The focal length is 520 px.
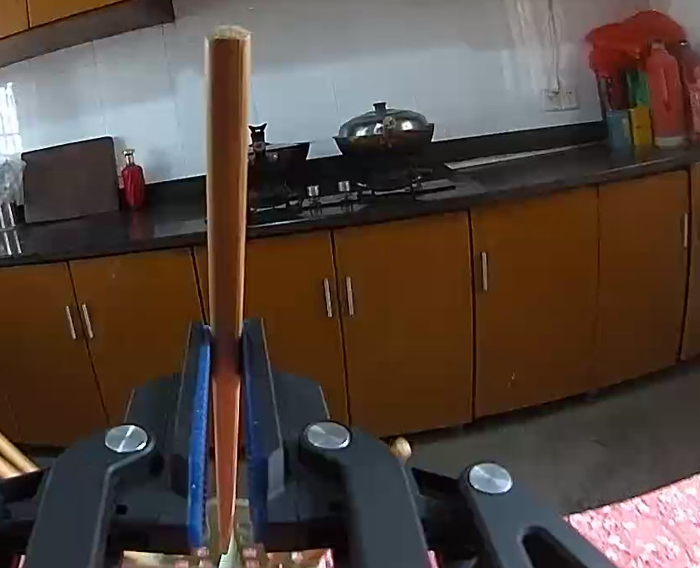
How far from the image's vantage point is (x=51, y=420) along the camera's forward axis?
4.975 feet

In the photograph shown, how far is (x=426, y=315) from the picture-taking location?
1464mm

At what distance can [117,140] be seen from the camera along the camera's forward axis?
5.906 feet

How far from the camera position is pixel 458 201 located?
1.369 metres

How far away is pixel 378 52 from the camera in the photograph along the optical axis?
1773 mm

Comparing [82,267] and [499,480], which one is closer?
[499,480]

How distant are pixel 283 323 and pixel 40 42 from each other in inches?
52.72

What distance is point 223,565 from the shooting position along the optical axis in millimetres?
274

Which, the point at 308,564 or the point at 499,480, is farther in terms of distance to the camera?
the point at 308,564

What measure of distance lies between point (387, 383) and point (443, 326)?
23.1cm

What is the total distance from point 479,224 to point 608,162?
528 mm

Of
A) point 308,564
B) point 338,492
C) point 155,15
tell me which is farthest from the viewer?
point 155,15

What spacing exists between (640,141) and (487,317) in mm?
931

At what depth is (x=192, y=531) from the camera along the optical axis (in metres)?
0.068

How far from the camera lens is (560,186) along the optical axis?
54.26 inches

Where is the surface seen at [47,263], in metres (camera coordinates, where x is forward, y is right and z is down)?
(1.345, -0.873, -0.040)

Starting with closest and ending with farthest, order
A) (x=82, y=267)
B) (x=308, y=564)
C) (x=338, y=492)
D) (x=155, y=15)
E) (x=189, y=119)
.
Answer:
(x=338, y=492) → (x=308, y=564) → (x=82, y=267) → (x=155, y=15) → (x=189, y=119)

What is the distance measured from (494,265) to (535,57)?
3.075 feet

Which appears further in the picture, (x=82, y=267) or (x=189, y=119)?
(x=189, y=119)

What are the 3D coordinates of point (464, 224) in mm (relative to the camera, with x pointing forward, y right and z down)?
(1390, 314, -151)

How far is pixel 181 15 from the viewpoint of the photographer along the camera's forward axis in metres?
1.683

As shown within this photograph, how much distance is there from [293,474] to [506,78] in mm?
2013

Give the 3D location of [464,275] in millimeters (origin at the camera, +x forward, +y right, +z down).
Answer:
(1435, 321, -17)
